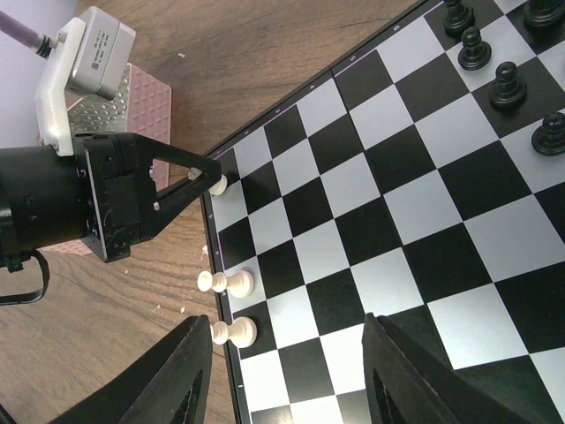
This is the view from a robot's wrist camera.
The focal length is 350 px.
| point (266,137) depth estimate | 26.2cm |
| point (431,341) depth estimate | 16.8cm |
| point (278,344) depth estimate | 21.6cm |
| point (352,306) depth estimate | 19.4cm |
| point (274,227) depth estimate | 23.8cm |
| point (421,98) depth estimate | 19.7cm |
